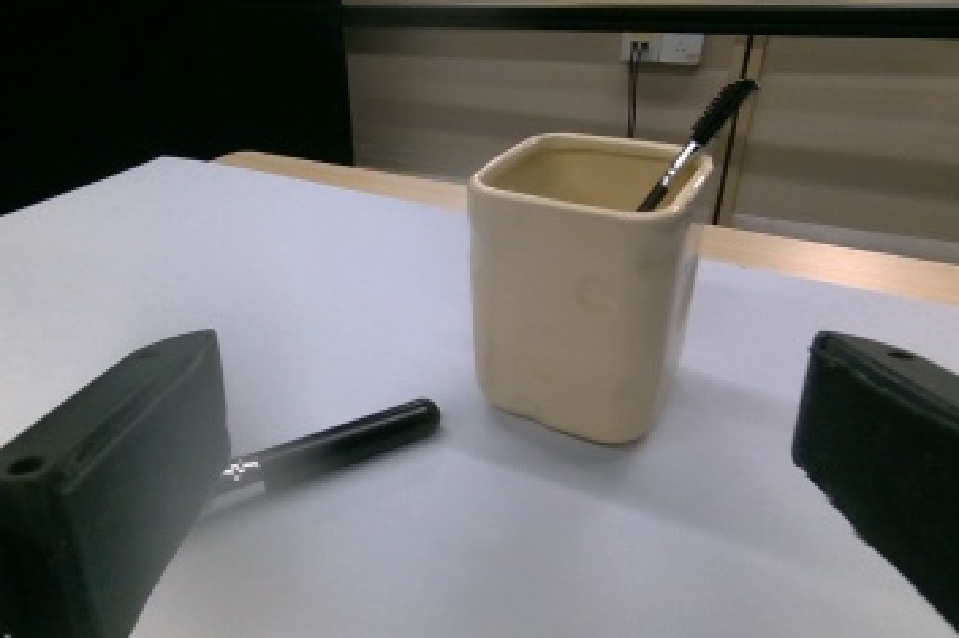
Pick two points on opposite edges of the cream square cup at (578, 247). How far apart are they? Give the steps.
True size ≈ 12.8 cm
Opposite edges: (548, 423), (598, 137)
Apparent size = √((598 − 548)² + (423 − 137)²) = 290 px
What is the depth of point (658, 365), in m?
0.228
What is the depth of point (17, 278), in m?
0.422
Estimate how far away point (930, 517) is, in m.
0.069
